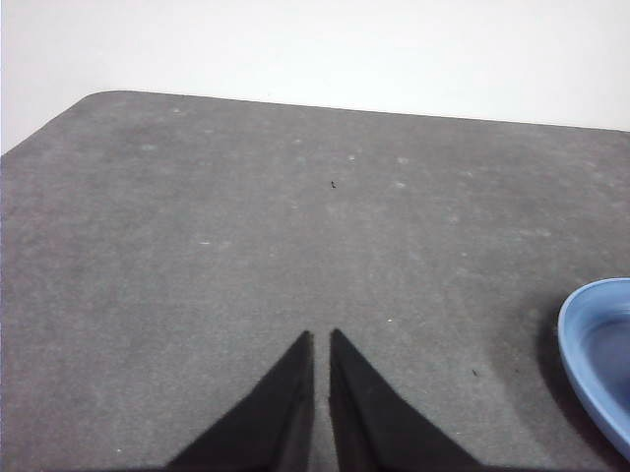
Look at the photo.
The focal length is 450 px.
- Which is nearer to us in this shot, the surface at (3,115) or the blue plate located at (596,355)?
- The blue plate located at (596,355)
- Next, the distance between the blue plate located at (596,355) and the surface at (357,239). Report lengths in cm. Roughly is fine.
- 19 cm
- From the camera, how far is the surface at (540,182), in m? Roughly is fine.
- 0.54 m
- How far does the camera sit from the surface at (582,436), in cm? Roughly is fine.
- 25 cm
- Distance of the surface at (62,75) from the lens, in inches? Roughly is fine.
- 27 in
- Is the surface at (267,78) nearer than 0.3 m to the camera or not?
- No
